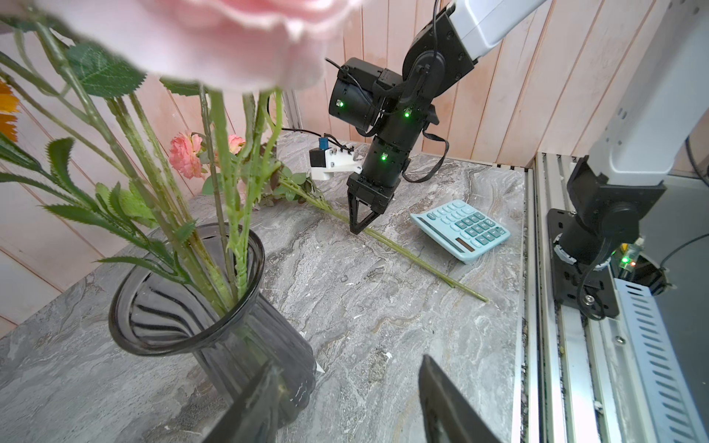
Prompt: What sign is the vase at (x=163, y=320)'s horizontal offset from centre if leftward counts as positive, negative or positive?
Response: positive

Prompt: Sweeping a vertical line from the image's left edge toward its right, would it reach the vase at (x=163, y=320) before the light blue calculator at (x=454, y=223)?
Response: yes

Prompt: A robot reported the vase at (x=163, y=320) as the more distant object compared with the light blue calculator at (x=454, y=223). Was that report accurate?
Response: no

